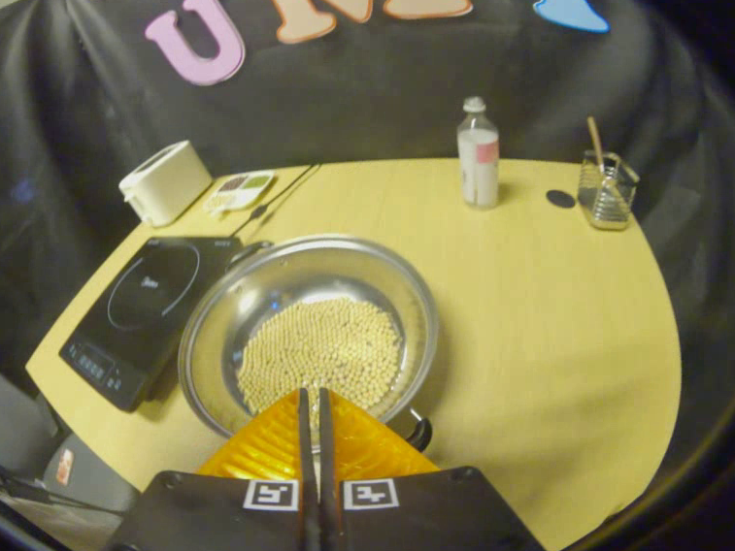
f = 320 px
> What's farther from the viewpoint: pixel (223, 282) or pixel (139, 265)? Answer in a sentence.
Pixel (139, 265) is further away.
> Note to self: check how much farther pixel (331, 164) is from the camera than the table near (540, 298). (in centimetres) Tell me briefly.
About 33.6cm further away.
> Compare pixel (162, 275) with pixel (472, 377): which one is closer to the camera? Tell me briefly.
pixel (472, 377)
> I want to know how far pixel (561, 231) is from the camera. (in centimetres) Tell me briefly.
Around 42.0cm.
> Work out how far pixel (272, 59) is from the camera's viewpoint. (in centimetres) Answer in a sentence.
It's about 47.7cm away.
